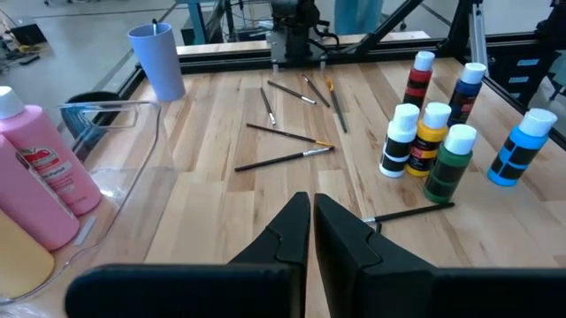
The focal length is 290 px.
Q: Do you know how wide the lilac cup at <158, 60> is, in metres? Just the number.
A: 0.067
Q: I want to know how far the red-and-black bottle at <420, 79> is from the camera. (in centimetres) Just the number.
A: 45.8
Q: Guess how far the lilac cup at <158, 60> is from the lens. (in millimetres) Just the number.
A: 520
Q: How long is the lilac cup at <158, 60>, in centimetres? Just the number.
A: 14.6
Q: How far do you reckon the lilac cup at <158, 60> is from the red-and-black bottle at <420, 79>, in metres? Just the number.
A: 0.456
